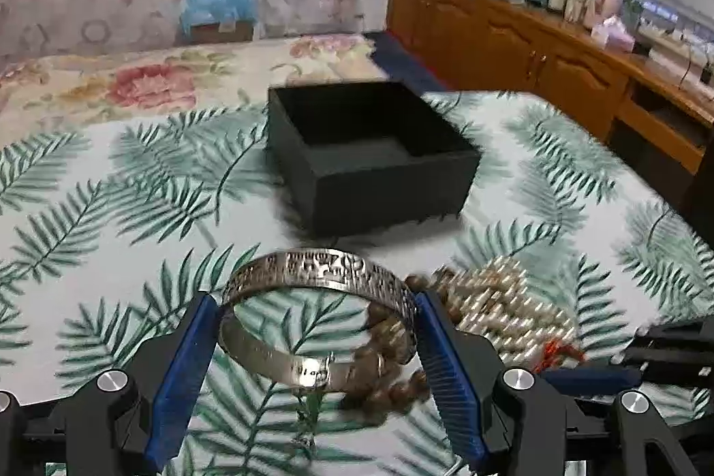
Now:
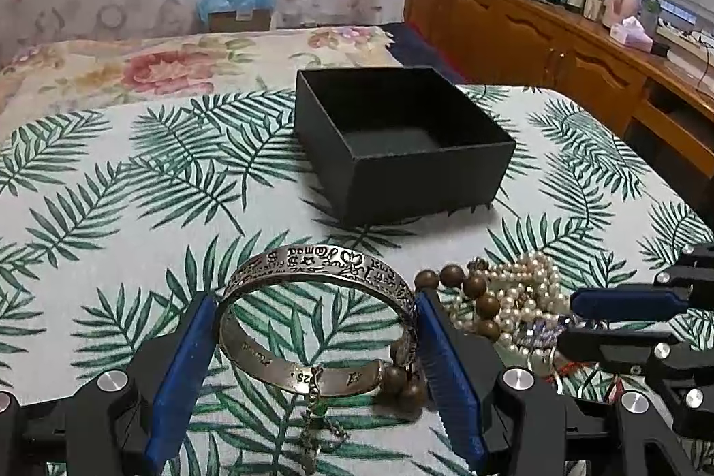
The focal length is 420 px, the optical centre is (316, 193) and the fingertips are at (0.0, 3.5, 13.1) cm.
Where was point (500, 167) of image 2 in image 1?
[468, 176]
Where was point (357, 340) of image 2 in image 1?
[324, 348]
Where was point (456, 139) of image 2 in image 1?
[427, 149]
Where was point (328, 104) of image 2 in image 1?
[298, 120]
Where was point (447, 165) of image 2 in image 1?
[415, 176]
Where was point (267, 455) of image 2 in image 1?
[238, 459]
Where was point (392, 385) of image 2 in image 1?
[357, 391]
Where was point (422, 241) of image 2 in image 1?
[389, 251]
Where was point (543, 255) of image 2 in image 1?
[511, 261]
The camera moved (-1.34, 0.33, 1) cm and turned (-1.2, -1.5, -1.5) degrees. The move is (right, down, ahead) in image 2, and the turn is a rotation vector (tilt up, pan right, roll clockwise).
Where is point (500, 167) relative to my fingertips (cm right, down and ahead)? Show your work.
Same point in image 1: (468, 176)
Lens distortion: too large to triangulate
Depth by eye ≈ 28.2 cm
Right of the camera ≈ 13.3 cm
Down from the camera ≈ -1.8 cm
Offset = (right, down, depth) - fingertips = (13.3, -1.8, 28.2) - (0.0, 3.5, 13.1) = (13.3, -5.3, 15.1) cm
Would closing now pinch that exact spot? no
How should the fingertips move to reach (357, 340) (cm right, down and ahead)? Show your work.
Same point in image 1: (324, 348)
Lens distortion: too large to triangulate
Depth by eye ≈ 21.0 cm
Right of the camera ≈ 2.2 cm
Down from the camera ≈ 7.7 cm
Offset = (right, down, depth) - fingertips = (2.2, 7.7, 21.0) - (0.0, 3.5, 13.1) = (2.2, 4.2, 7.9) cm
Would closing now pinch that exact spot? no
